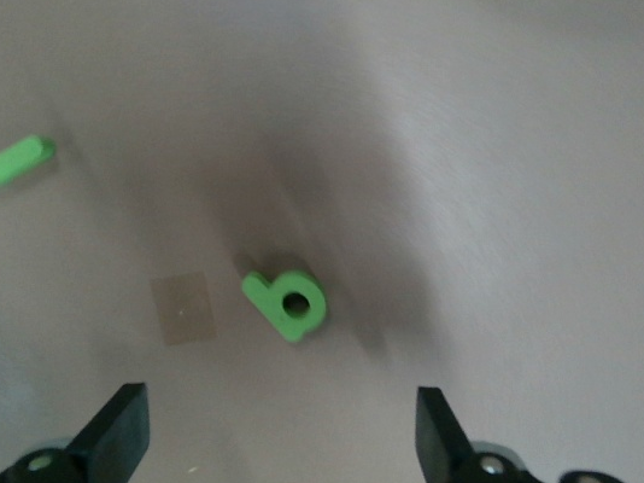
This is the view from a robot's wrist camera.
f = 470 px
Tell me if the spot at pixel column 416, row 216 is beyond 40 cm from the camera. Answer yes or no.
No
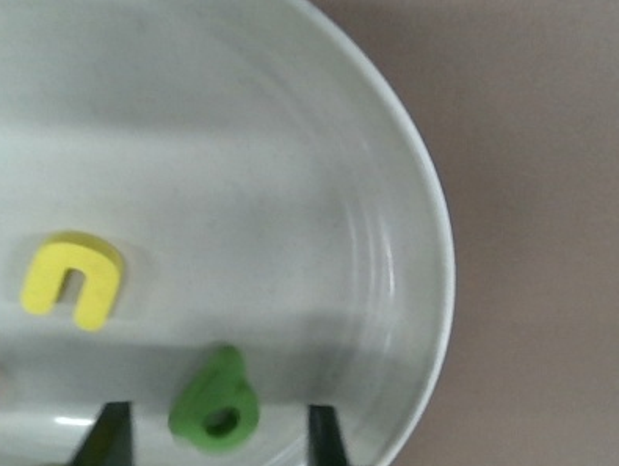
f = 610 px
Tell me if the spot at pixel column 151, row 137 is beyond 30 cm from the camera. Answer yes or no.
No
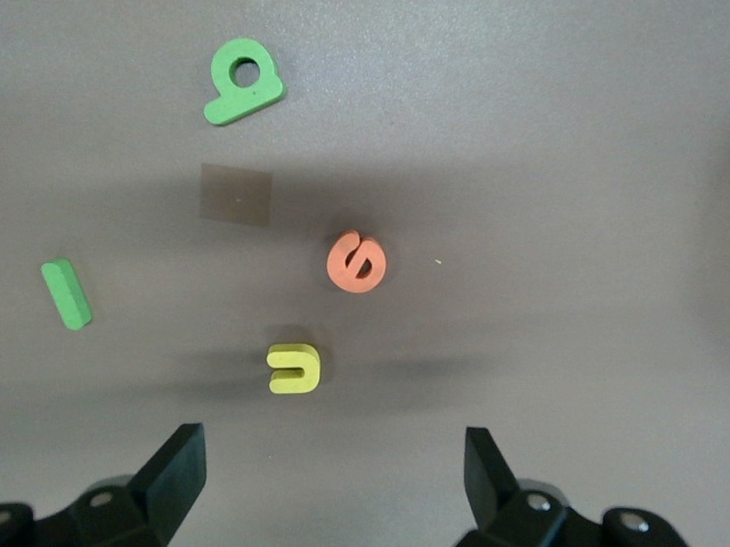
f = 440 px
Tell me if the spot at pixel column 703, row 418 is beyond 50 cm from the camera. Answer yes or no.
No
